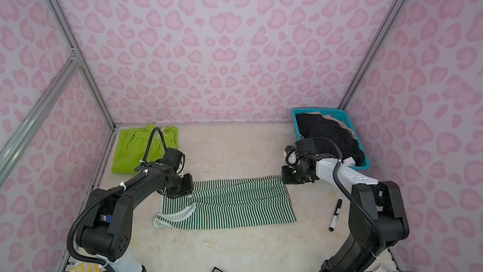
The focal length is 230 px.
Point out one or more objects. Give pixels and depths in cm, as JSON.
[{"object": "pink garment in basket", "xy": [328, 116], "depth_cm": 114.7}, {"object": "black garment in basket", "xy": [348, 148], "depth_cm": 99.3}, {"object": "teal plastic laundry basket", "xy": [341, 116], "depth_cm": 113.2}]
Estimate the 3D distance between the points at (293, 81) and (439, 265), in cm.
81.5
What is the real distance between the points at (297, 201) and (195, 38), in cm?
77.5
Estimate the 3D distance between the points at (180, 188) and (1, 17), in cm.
70.7
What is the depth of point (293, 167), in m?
0.845
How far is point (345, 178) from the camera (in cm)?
56.3
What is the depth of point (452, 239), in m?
0.668
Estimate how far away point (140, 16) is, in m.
0.869
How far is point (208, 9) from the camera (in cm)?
85.5
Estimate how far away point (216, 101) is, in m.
1.161
